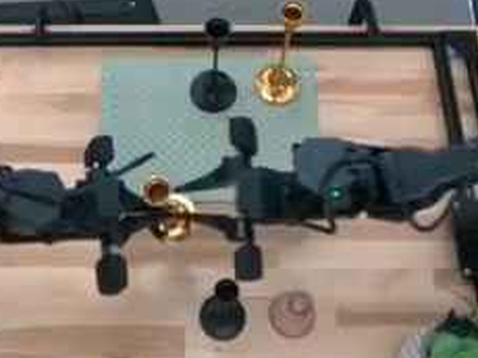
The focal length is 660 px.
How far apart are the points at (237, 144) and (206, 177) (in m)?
0.056
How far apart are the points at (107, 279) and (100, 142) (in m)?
0.161
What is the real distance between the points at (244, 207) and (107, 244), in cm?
17.2
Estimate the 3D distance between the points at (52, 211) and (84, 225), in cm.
4.3
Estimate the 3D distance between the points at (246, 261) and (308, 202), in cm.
9.5
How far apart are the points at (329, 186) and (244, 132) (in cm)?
14.3
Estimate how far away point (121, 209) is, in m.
0.802
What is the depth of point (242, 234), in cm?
76.3
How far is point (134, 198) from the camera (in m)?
0.779
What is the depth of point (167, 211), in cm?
78.8
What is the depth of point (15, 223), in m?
0.681
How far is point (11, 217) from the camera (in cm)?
66.0
